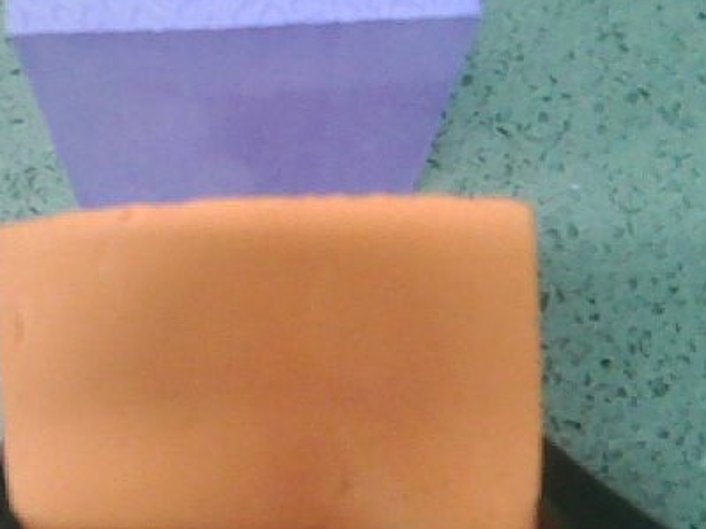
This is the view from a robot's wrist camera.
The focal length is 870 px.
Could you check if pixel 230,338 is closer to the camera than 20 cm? yes
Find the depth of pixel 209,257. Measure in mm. Its depth is about 83 mm.
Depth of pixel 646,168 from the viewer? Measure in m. That's 0.176 m.
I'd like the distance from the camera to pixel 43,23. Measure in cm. It's 10.5 cm away.
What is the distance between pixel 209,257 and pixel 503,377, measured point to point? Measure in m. The distance is about 0.032 m.
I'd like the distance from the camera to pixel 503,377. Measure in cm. Depth: 8.9 cm.
